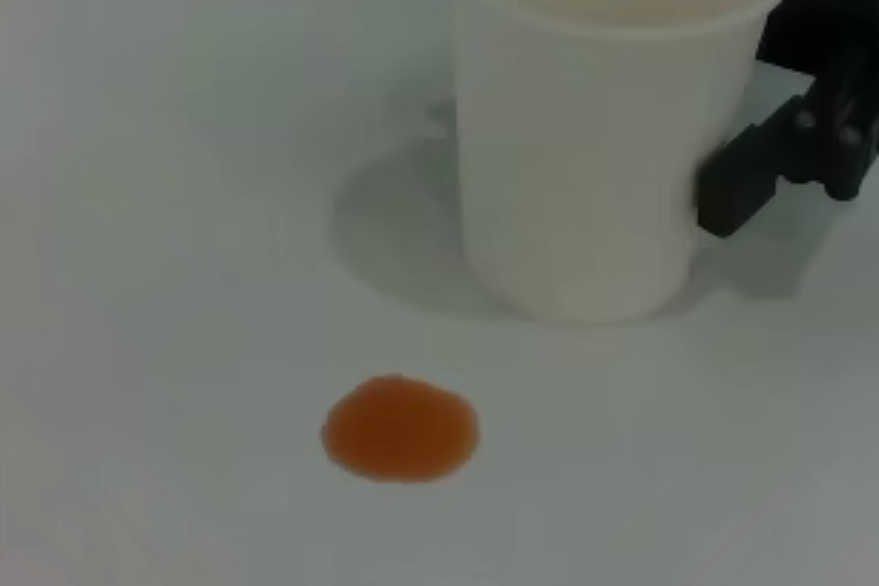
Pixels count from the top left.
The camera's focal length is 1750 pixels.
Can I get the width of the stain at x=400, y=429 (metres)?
0.032 m
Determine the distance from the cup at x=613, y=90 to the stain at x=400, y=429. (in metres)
0.081 m
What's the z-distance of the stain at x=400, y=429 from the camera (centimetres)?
35.8 cm
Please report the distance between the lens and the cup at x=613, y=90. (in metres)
0.351 m
